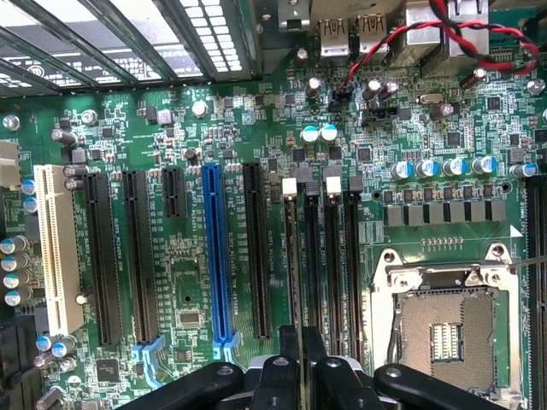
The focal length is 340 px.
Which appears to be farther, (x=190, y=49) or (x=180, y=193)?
(x=180, y=193)

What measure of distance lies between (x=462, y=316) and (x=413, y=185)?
73mm

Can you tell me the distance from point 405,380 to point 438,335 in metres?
0.10

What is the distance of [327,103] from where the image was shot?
17.2cm

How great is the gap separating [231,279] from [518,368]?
0.16 metres

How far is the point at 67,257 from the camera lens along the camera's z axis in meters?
0.17

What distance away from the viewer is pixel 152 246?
0.587 feet

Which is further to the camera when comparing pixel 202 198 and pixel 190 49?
pixel 202 198

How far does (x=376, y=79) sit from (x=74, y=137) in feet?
0.53

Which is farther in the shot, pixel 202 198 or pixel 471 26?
pixel 202 198

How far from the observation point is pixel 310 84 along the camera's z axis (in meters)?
0.16

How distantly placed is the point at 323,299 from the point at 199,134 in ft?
0.35

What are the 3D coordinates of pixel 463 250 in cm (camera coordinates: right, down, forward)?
(9.9, 2.2, 17.4)

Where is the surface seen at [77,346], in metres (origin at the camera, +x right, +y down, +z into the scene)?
(-0.107, 0.076, 0.183)

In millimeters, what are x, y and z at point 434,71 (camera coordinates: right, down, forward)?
(78, -66, 161)

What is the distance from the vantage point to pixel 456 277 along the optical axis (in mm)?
174

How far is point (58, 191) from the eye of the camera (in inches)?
6.53

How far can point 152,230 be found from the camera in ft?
0.58

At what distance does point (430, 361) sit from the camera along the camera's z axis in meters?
0.18

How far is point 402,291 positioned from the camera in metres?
0.17

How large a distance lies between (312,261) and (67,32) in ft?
0.46
